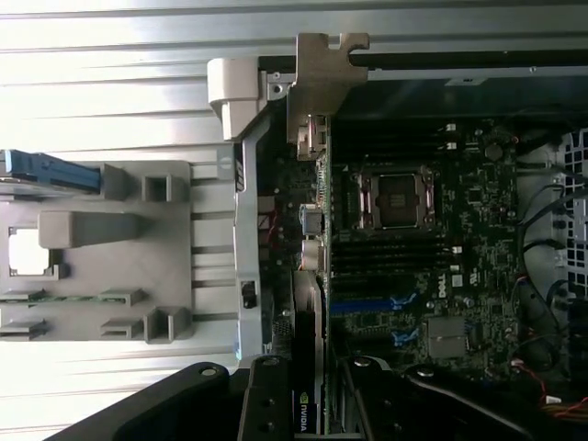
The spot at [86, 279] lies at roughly forty-one centimetres from the camera.
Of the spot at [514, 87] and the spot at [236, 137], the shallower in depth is the spot at [236, 137].
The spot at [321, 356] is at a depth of thirteen centimetres.
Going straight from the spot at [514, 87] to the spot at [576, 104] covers eleven centimetres.
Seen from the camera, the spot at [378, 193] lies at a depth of forty-one centimetres.
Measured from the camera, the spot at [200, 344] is forty-two centimetres away.
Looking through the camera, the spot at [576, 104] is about thirty-six centimetres away.
